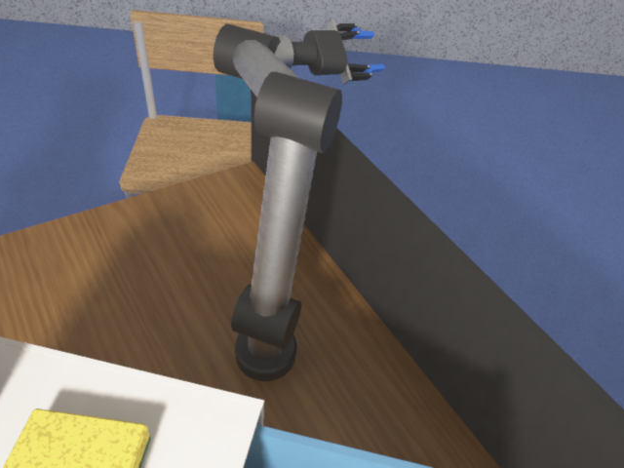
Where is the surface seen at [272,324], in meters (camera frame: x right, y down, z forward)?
(-0.059, 0.136, 0.804)

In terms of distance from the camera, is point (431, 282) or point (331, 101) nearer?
point (331, 101)

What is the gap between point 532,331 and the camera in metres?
0.669

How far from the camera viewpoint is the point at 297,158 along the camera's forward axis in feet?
2.186

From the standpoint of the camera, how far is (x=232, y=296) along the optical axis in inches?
39.87

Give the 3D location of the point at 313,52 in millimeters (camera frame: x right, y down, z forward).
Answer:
(3, -318, 929)

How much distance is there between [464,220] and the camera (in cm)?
240.9

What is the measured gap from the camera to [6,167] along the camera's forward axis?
2411 millimetres

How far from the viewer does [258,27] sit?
1.735 m

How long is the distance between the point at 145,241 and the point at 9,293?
0.255 m

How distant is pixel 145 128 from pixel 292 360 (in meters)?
1.325

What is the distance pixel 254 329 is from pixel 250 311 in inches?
1.11

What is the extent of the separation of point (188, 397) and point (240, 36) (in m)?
0.590

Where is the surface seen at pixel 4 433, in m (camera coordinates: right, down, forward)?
(-0.254, 0.165, 0.449)

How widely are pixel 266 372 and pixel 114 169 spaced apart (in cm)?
186.6

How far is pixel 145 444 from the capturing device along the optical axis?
440 mm

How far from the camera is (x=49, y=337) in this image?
36.36 inches

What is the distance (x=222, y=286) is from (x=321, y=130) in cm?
49.7

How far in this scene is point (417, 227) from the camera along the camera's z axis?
802 mm
